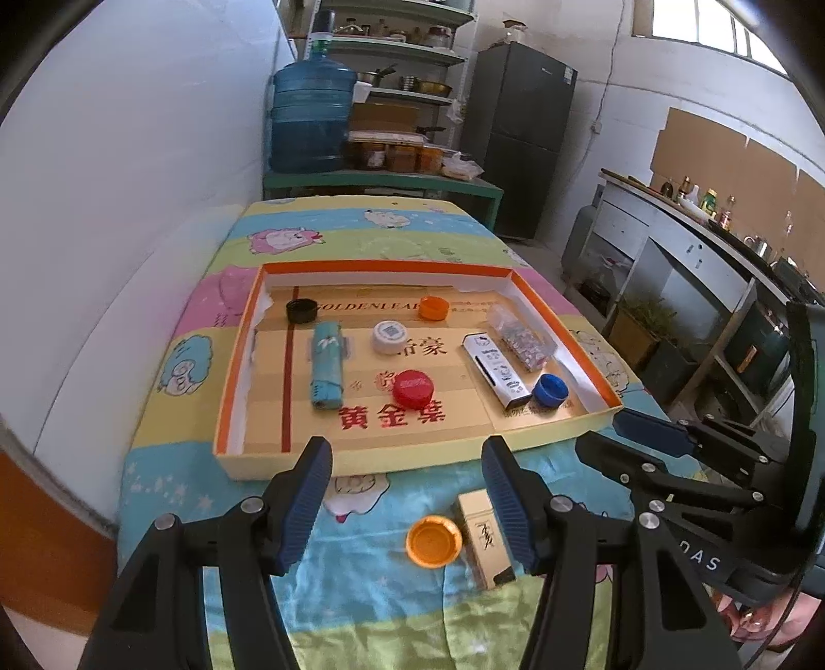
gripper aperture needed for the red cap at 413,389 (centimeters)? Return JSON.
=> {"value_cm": 3.0}
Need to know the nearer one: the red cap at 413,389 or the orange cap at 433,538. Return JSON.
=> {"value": "orange cap"}
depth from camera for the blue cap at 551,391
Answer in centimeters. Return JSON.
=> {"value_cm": 25.9}
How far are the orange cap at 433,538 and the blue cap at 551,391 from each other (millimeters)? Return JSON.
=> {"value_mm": 167}
